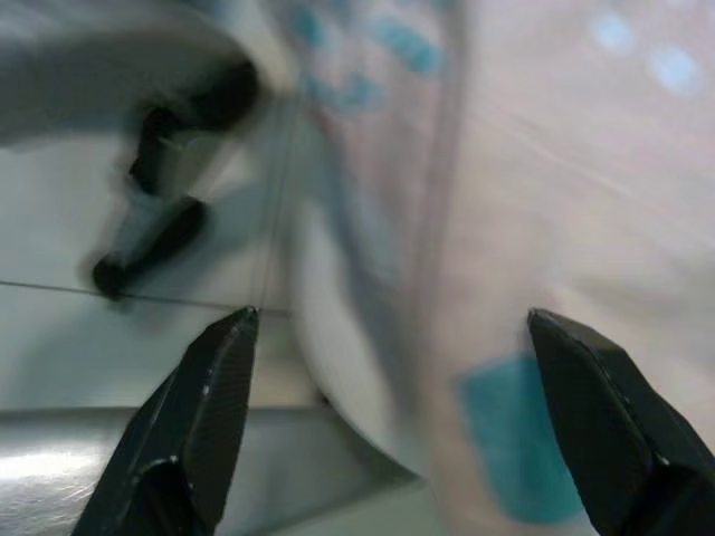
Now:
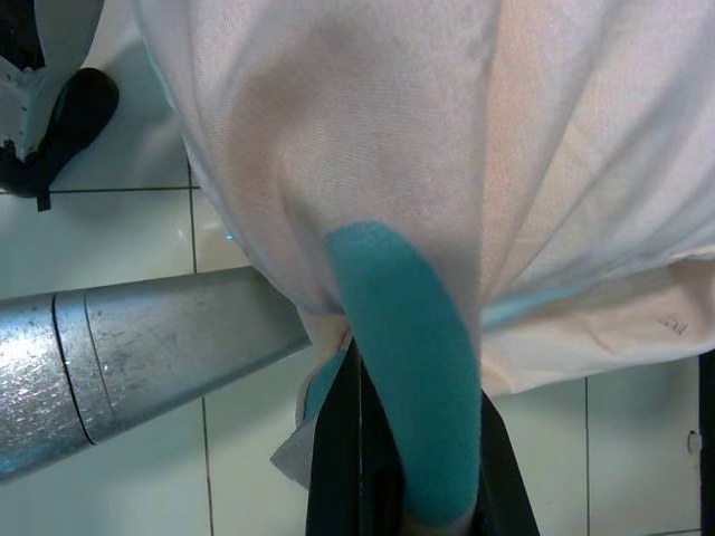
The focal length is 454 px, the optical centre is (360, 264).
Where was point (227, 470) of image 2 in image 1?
out of view
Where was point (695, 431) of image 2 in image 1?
out of view
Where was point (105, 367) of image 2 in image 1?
hidden
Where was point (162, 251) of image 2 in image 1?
hidden
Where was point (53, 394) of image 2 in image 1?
hidden
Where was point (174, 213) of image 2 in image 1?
hidden
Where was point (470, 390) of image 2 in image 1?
on the gripper
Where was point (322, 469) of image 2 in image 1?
on the gripper
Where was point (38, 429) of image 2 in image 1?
out of view
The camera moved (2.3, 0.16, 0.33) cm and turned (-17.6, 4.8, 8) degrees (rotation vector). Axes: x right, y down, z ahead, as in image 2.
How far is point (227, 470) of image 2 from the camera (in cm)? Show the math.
Match in image 1: out of view, so can't triangulate
Depth by eye ≈ 67.5 cm
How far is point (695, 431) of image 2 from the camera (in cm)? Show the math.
Match in image 1: out of view, so can't triangulate
Depth by eye ≈ 80.3 cm
